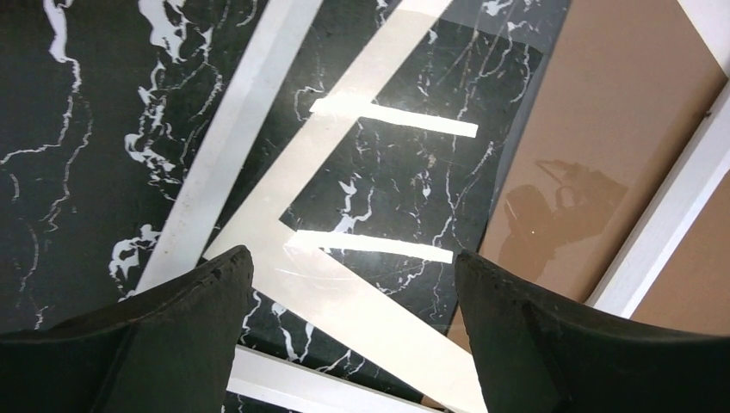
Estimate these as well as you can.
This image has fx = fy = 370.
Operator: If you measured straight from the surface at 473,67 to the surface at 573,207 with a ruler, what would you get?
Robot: 14.0 cm or so.
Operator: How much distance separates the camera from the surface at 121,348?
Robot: That's 6.7 cm.
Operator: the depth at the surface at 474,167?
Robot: Looks like 27.2 cm.
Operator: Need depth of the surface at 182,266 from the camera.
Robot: The camera is 23.2 cm from the surface at 182,266.
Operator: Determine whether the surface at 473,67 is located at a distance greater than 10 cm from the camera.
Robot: yes
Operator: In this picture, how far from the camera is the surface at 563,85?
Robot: The surface at 563,85 sits about 26.8 cm away.
